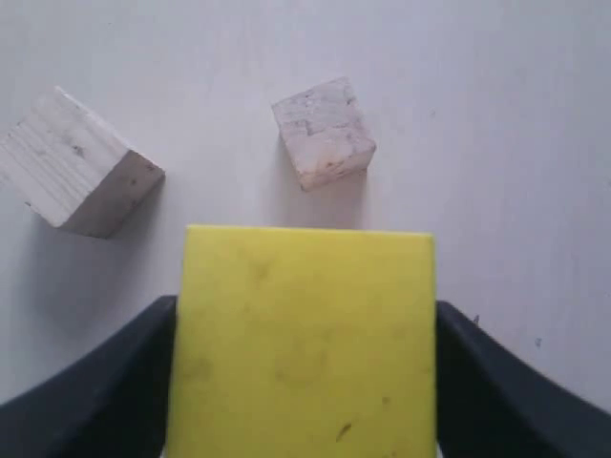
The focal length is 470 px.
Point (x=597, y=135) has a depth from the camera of 25.6 centimetres.
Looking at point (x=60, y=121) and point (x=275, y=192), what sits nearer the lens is point (x=60, y=121).
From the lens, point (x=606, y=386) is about 23.4 centimetres away.
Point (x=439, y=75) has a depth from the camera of 26.5 centimetres.
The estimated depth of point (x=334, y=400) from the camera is 10.4 centimetres.
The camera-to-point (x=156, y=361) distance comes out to 9.6 centimetres.
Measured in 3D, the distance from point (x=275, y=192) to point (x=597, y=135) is 17.6 centimetres.
